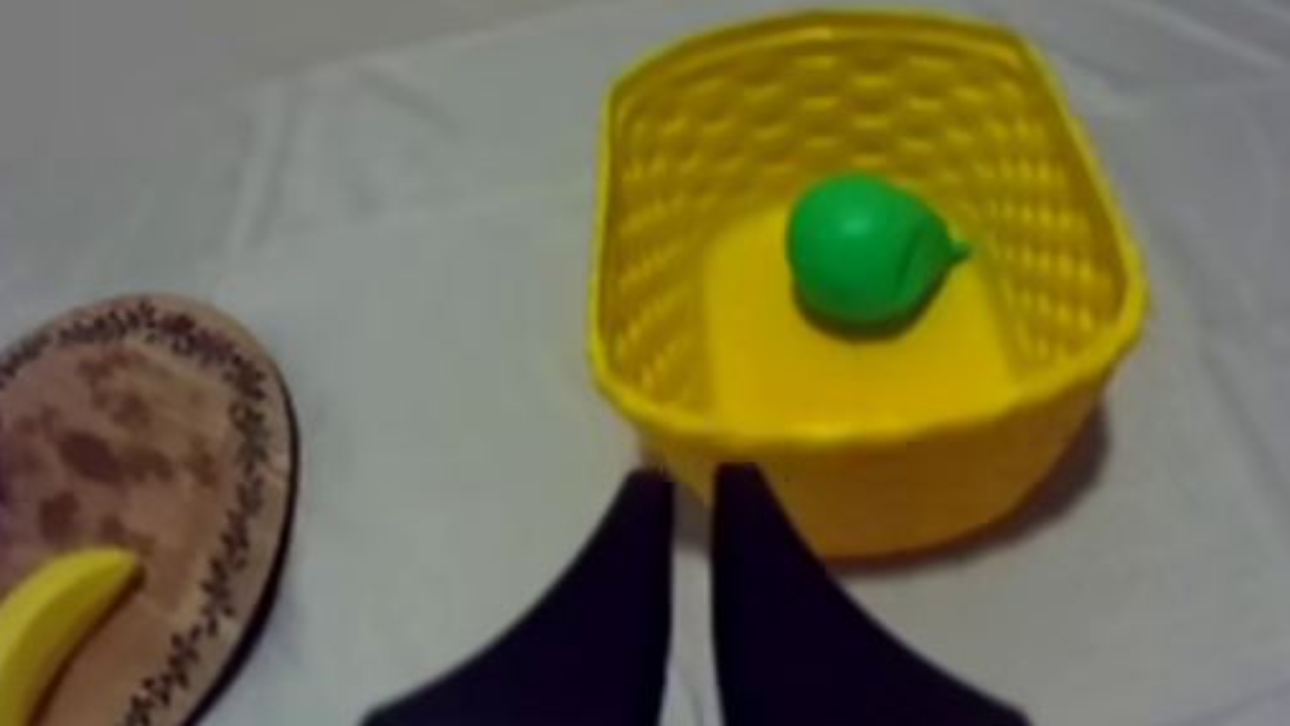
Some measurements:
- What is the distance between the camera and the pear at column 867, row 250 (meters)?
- 0.403 meters.
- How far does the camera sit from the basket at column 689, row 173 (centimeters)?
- 44.0 centimeters.
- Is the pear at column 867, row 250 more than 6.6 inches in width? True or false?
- False.
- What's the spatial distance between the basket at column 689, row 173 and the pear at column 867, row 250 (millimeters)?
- 90 millimeters.
